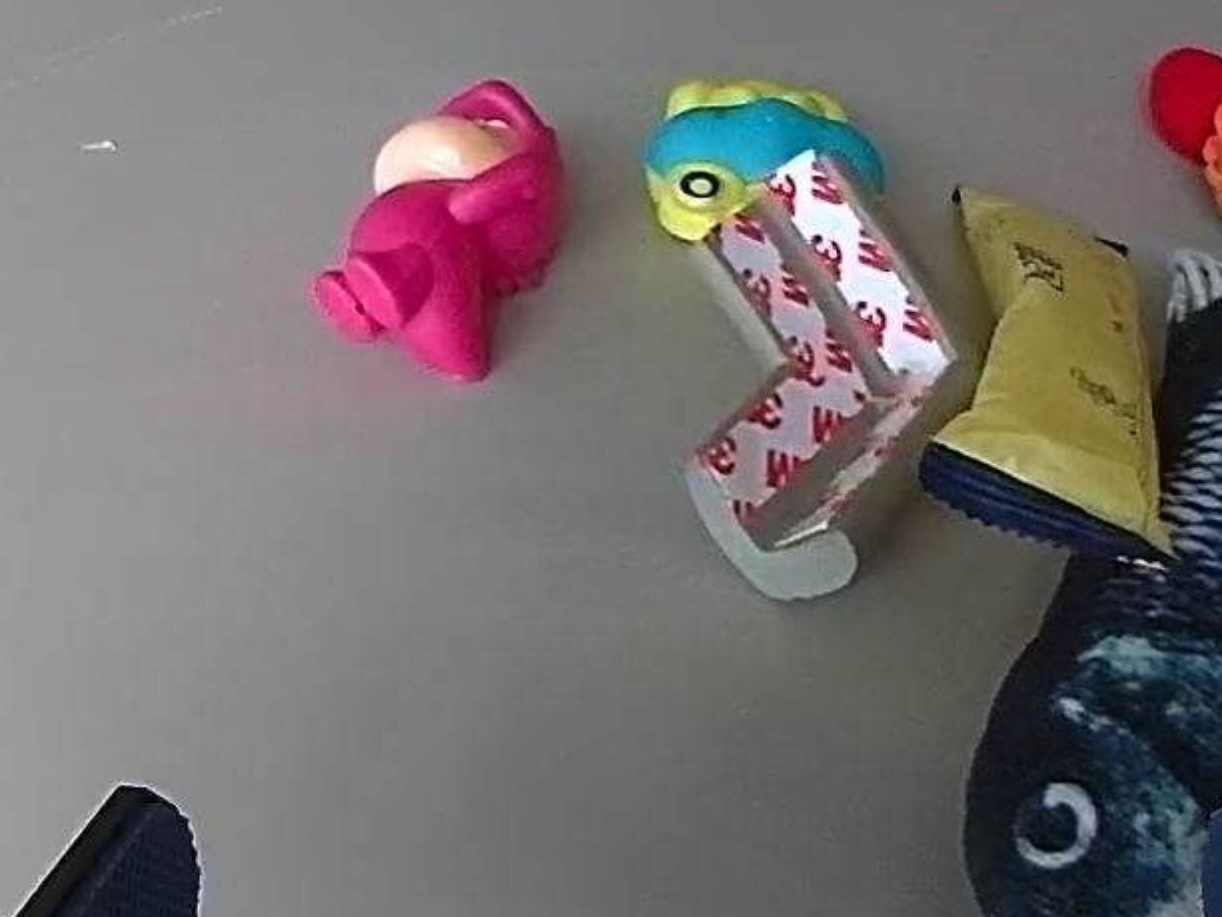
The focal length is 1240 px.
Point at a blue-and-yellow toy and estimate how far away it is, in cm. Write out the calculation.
Location: (727, 128)
Opposite edges: (645, 174), (847, 118)
Span in pixels = √((847 − 645)² + (174 − 118)²) = 210 px
Physical span ≈ 4.9 cm
Depth = focal length × physical span ÷ span in pixels = 1240 × 4.9 ÷ 210 = 28.9 cm
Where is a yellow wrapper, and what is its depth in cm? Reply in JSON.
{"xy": [1061, 416], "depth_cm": 19.3}
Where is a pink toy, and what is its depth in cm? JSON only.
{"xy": [462, 218], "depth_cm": 23.3}
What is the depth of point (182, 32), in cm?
31.8
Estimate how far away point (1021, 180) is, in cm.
32.1
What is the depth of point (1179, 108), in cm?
33.4
